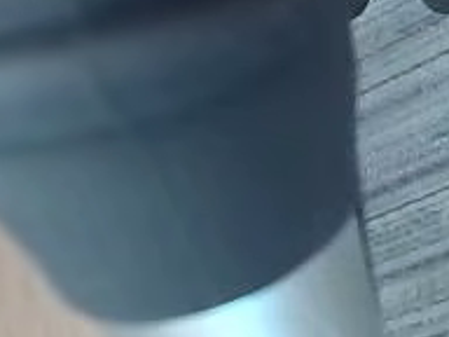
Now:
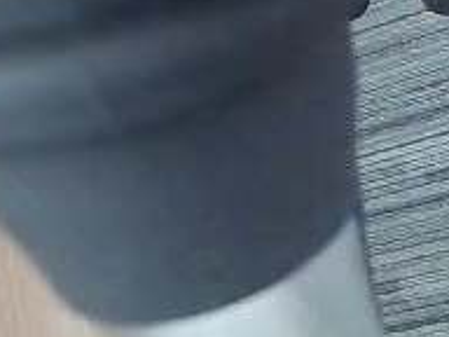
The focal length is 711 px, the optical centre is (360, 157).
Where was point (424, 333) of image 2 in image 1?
out of view
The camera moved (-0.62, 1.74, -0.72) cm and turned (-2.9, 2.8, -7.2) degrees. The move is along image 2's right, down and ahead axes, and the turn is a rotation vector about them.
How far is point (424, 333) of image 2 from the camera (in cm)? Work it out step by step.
In image 1: out of view, so can't triangulate
Depth ≈ 63.1 cm
